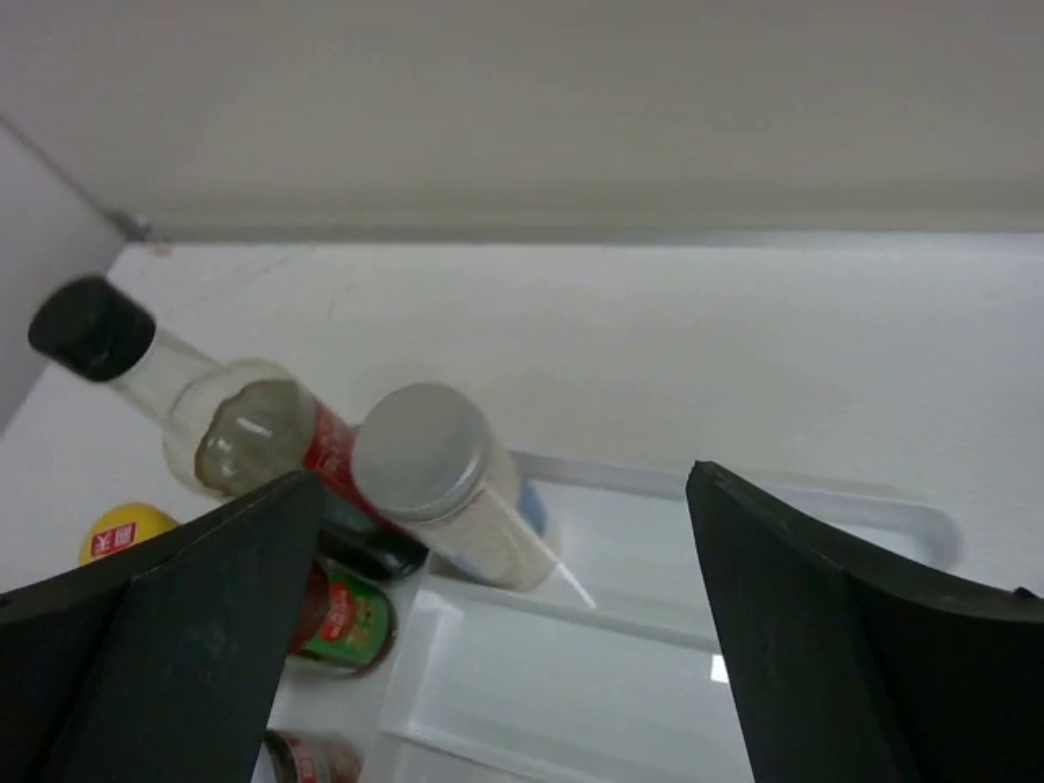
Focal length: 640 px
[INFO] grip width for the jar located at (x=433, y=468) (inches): 2.0
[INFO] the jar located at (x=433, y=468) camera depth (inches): 10.0
